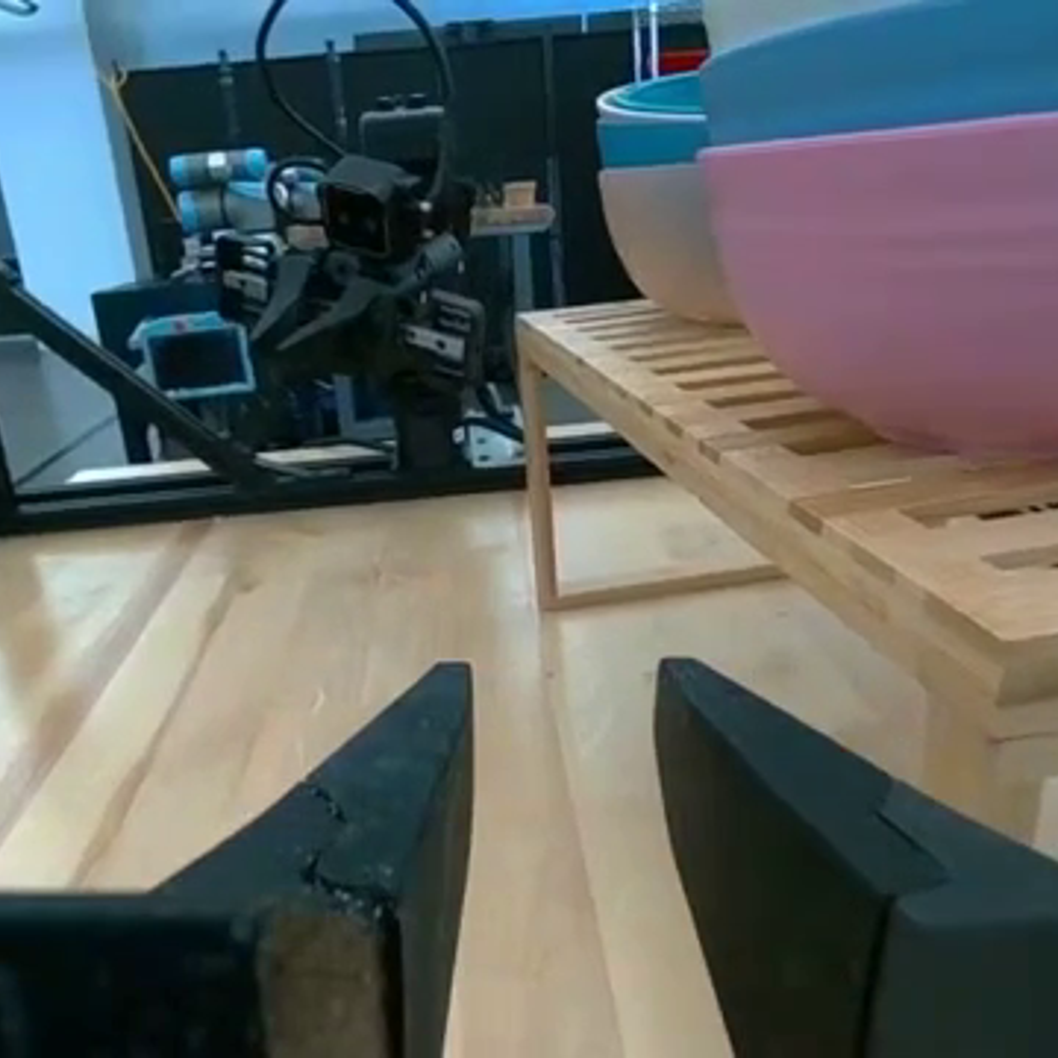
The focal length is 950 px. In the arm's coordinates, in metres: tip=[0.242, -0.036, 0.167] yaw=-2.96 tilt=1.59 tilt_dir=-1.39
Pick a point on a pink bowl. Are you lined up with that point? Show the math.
Pink bowl: pixel (1053, 268)
Where the gripper would land if lowered vertically: below the picture
Error right in the picture ≈ 0.112 m
Error up in the picture ≈ 0.104 m
Picture right, in the arm's axes = (cos(yaw), sin(yaw)) = (cos(-2.96), sin(-2.96)) = (-0.984, -0.181)
Picture up, in the arm's axes = (-sin(yaw), cos(yaw)) = (0.181, -0.984)
Move = error right × picture right + error up × picture up = 0.112 × (-0.984, -0.181) + 0.104 × (0.181, -0.984) = (-0.091, -0.123) m
New position = tip + move = (0.242, -0.036) + (-0.091, -0.123) = (0.151, -0.159) m
Distance to move = √((-0.091)² + (-0.123)²) = 0.153 m
Lined up (within 0.02 m)? 0.153 ≥ 0.02, so no
